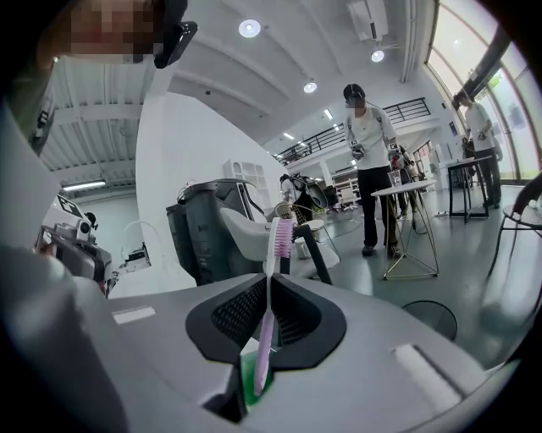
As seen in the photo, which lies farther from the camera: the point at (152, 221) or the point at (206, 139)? point at (206, 139)
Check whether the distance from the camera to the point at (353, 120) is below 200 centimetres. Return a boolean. True
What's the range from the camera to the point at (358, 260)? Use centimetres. 111.7
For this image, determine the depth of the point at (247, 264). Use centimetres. 94.8
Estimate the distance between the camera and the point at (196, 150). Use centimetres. 206.3
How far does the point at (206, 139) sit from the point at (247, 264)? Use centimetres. 259.2
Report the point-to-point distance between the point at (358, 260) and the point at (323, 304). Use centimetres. 143.0
